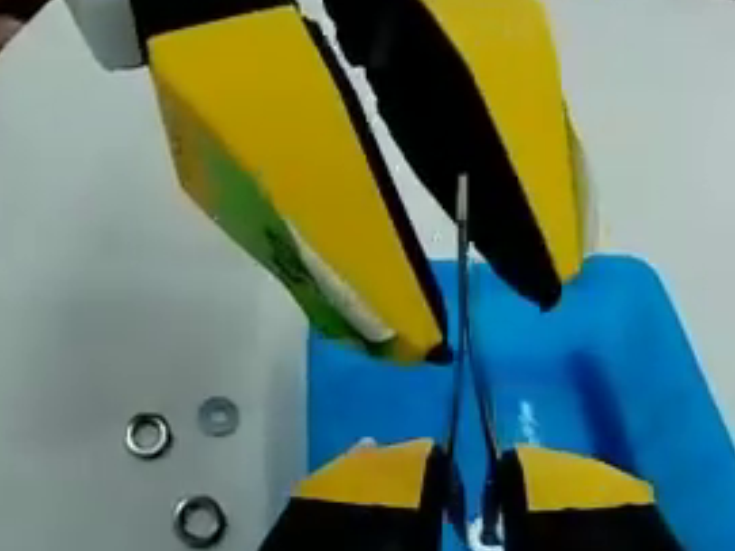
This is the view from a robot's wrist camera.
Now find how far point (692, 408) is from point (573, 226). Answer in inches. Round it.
about 5 in

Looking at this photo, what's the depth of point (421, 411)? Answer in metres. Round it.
about 0.21 m

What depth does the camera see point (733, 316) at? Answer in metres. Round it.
about 0.24 m

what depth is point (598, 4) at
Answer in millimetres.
about 501 mm

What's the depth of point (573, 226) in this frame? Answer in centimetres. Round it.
about 8 cm

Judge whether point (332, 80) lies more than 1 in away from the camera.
yes

